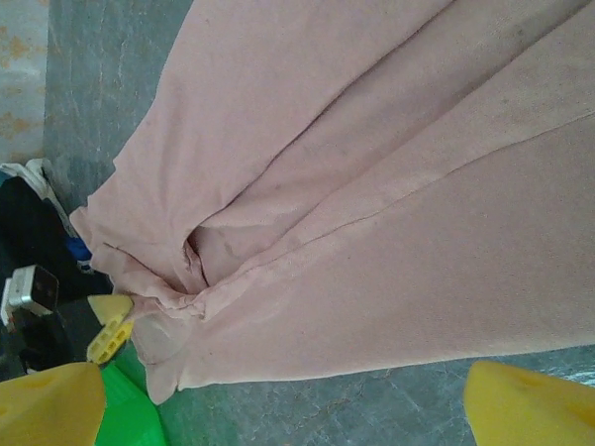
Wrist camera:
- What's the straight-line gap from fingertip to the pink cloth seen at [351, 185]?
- I estimate 127 millimeters.
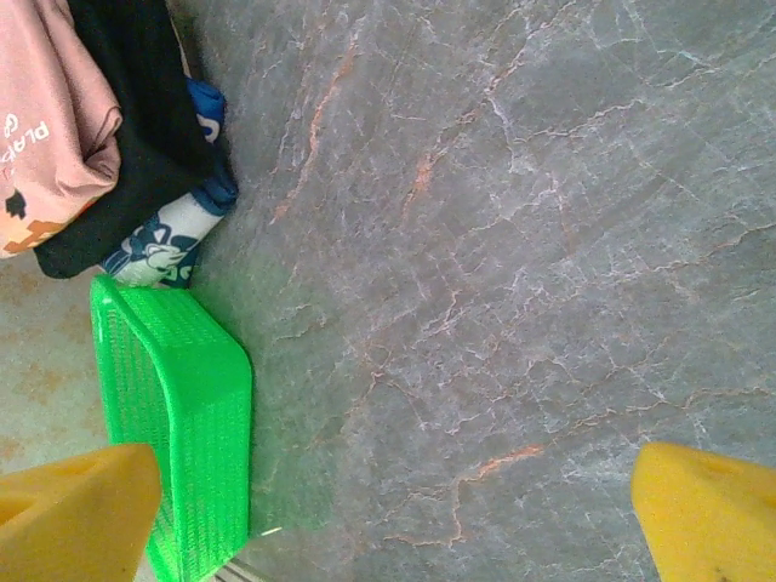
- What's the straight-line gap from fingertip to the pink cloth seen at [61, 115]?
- I estimate 415 millimeters.
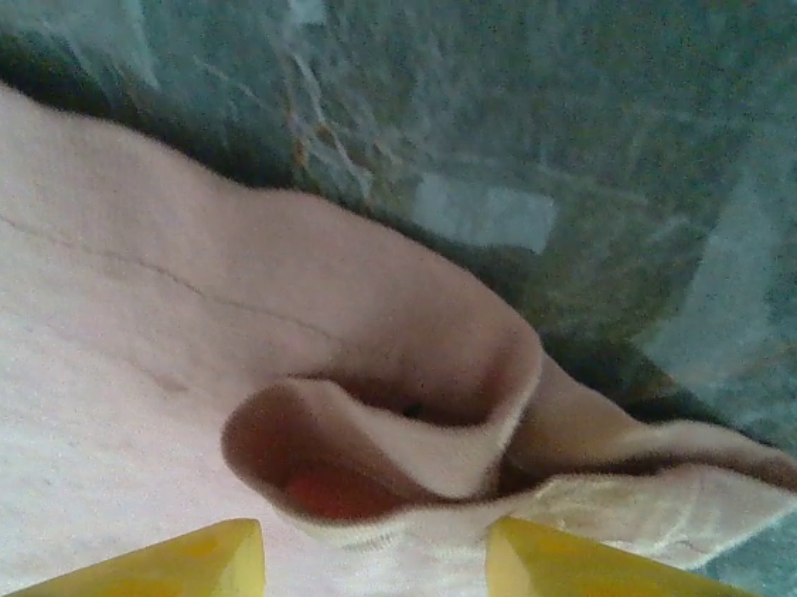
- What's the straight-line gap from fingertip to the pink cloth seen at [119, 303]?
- I estimate 57 millimeters.
